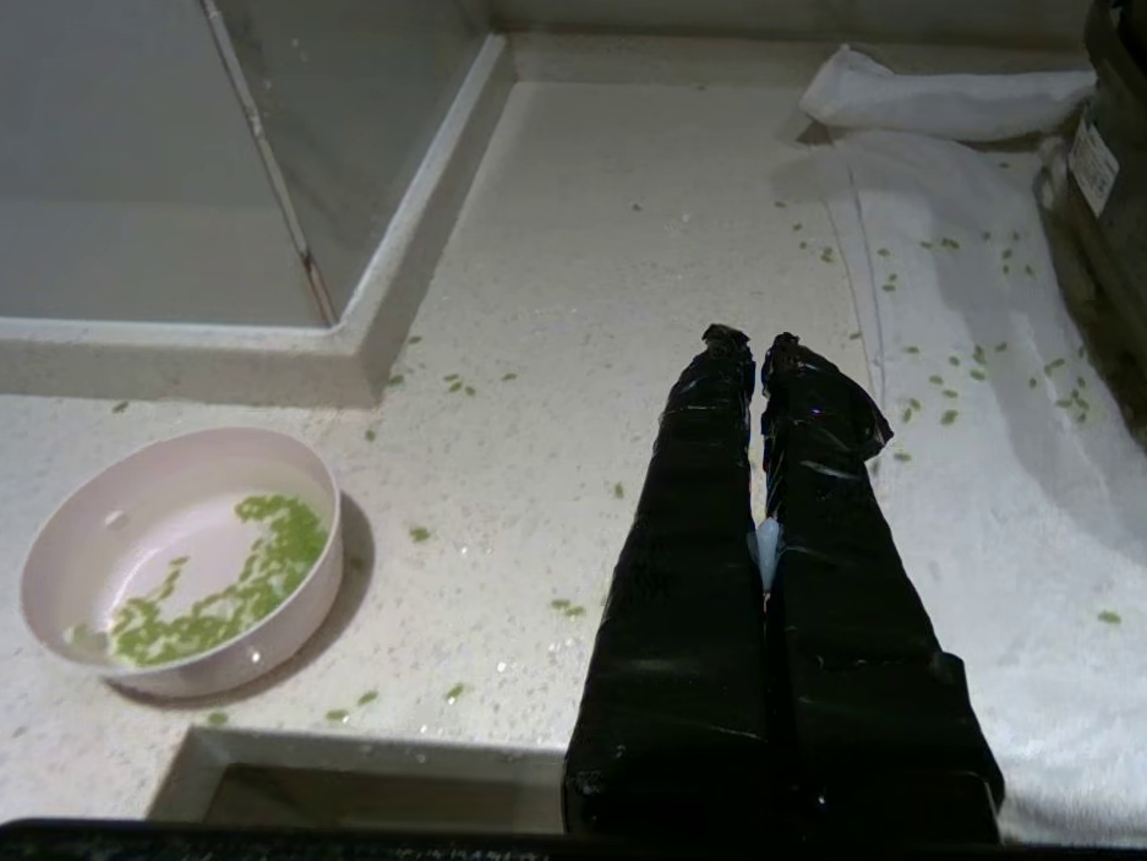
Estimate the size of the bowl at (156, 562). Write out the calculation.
Real size ~ 11.9 cm
Endpoints: (26, 562), (340, 562)
Apparent size = 340 - 26 = 314 px
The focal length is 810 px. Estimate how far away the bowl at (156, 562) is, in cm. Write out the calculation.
Depth = focal length * real size / apparent size = 810 * 11.9 / 314 = 30.7 cm
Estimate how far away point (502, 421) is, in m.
0.425
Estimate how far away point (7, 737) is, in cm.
30.6
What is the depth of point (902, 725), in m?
0.074
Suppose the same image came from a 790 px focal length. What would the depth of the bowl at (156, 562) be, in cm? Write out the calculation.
Depth = focal length * real size / apparent size = 790 * 11.9 / 314 = 29.9 cm
